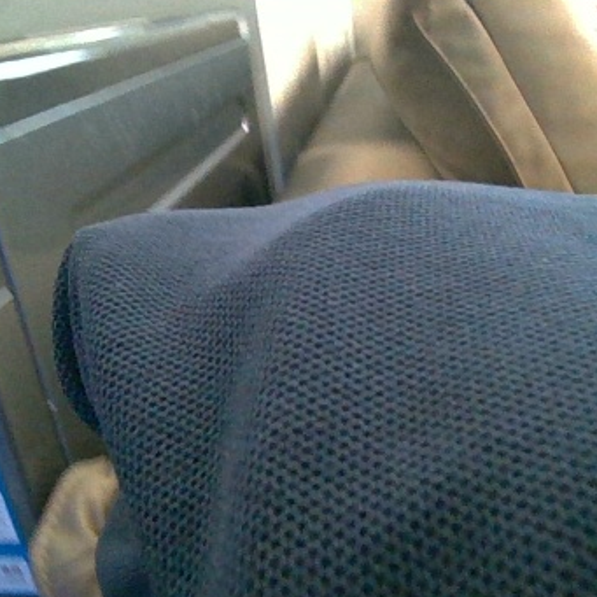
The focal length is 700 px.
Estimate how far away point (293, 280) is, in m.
0.07
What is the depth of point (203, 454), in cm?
6.7
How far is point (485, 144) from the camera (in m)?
0.55
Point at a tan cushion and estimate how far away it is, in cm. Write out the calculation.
Location: (492, 74)
Opposite edges: (417, 138), (579, 25)
Size in pixels = sqrt((579 - 417)^2 + (138 - 25)^2) = 198 px
Physical size: about 15.6 cm
Depth = focal length * physical size / size in pixels = 700 * 15.6 / 198 = 55.2 cm
